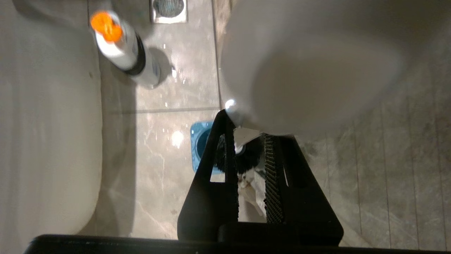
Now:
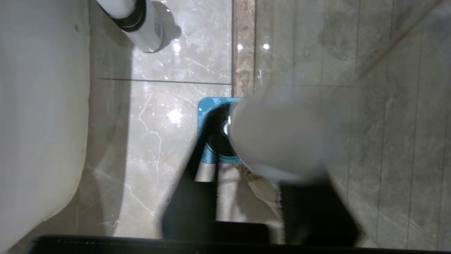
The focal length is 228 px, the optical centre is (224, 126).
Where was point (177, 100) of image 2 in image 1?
[175, 125]
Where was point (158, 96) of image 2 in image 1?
[159, 124]
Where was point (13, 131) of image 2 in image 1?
[52, 161]
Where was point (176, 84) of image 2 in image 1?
[174, 112]
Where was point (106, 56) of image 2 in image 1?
[114, 94]
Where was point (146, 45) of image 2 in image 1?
[147, 83]
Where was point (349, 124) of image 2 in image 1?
[324, 133]
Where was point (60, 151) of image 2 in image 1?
[82, 175]
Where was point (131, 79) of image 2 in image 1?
[136, 112]
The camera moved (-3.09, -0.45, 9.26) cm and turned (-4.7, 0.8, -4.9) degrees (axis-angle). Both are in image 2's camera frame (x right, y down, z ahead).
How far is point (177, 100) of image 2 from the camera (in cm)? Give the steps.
Same point in image 1: (175, 125)
Lens distortion: small
Without the rotation = (175, 125) rotated by (4.7, -0.8, 4.9) degrees = (173, 102)
Disparity in x = 173 - 177 = -4 px, too small to triangulate
Estimated depth ≈ 50.9 cm
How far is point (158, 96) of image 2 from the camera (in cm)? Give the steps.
Same point in image 1: (159, 124)
Lens distortion: small
Without the rotation = (159, 124) rotated by (4.7, -0.8, 4.9) degrees = (156, 99)
Disparity in y = 99 - 96 = 3 px, too small to triangulate
Estimated depth ≈ 50.7 cm
